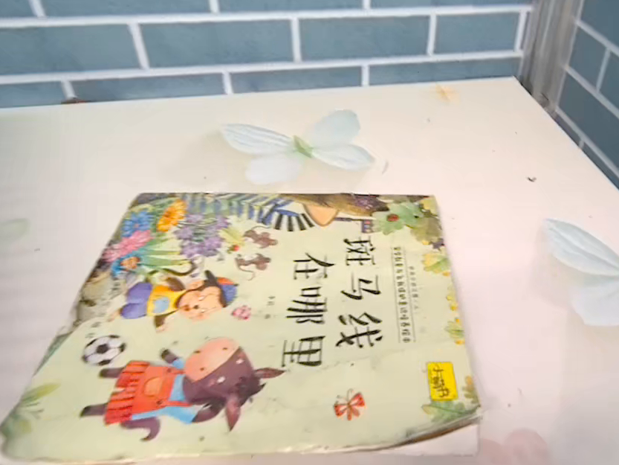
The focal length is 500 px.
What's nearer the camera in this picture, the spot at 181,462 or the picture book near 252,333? The spot at 181,462
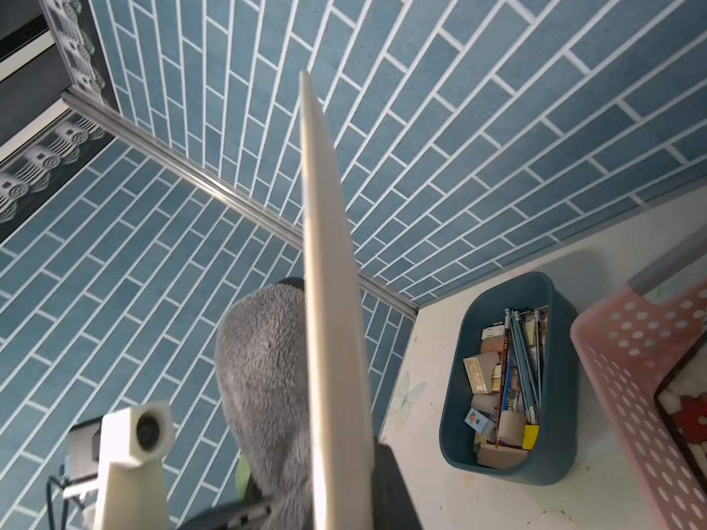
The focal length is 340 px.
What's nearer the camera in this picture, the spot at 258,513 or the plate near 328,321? The plate near 328,321
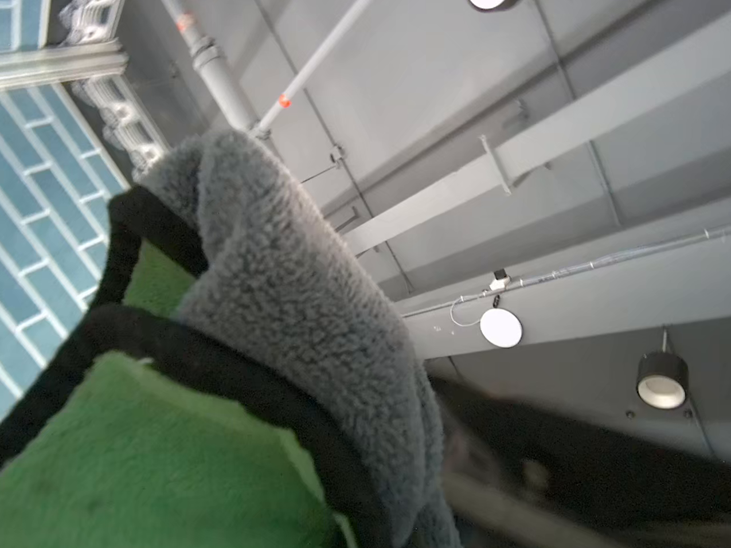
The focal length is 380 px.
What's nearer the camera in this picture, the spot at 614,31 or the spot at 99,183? The spot at 99,183
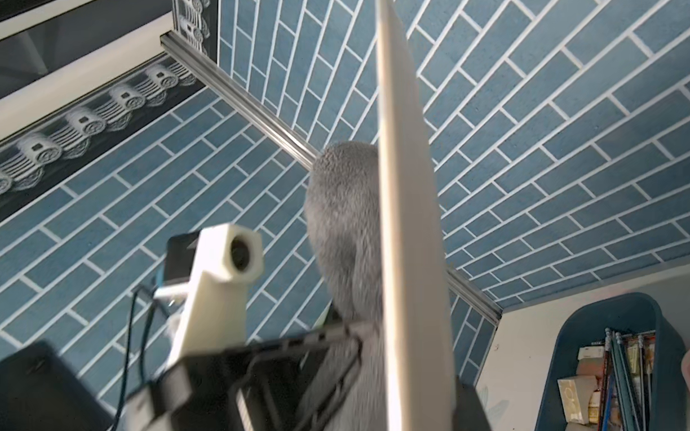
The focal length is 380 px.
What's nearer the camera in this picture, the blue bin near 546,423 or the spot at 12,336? The blue bin near 546,423
